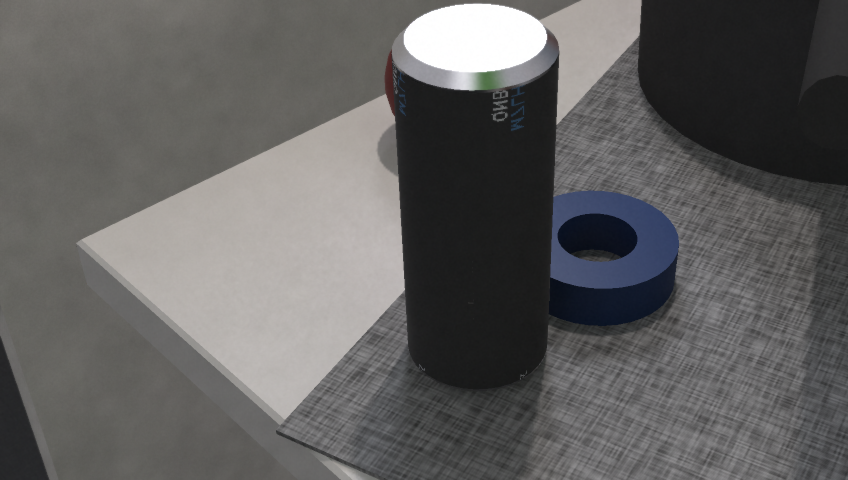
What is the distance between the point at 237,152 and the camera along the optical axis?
0.71 metres

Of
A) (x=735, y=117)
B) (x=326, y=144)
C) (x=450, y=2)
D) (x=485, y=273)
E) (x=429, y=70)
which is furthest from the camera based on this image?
(x=450, y=2)

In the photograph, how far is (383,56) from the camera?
75.6cm

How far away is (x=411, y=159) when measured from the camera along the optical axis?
380mm

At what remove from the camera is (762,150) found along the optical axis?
0.54 m

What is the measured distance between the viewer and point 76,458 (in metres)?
0.73

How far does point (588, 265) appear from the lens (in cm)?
46.1

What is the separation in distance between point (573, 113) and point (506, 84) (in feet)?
0.78

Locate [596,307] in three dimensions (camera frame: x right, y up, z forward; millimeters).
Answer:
(67, -26, 455)

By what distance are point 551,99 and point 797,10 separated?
0.17 meters

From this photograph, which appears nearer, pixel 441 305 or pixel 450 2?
pixel 441 305

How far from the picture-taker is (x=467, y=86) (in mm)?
353

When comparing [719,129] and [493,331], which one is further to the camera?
[719,129]

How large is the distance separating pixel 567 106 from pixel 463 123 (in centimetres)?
24.5

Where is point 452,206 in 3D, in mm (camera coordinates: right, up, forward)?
(9, 11, 380)

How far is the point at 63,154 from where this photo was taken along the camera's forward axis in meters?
0.62

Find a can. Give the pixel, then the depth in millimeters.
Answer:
(476, 191), 375 millimeters

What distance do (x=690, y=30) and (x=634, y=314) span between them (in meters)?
0.15
